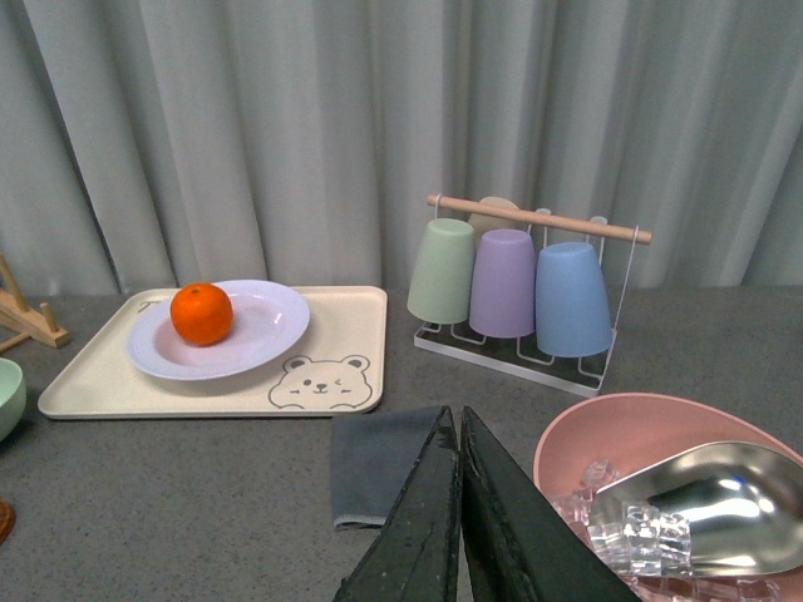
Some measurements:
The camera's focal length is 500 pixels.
- What depth would a depth sensor at the camera report for the orange?
- 61.8 centimetres.
- Depth to the grey cloth, please.
- 46.6 centimetres.
- Is the breadth of the orange smaller than 16 centimetres? Reply YES or NO.
- YES.
- Compare the depth of the plate and the pink bowl; which is closer to the camera?
- The pink bowl.
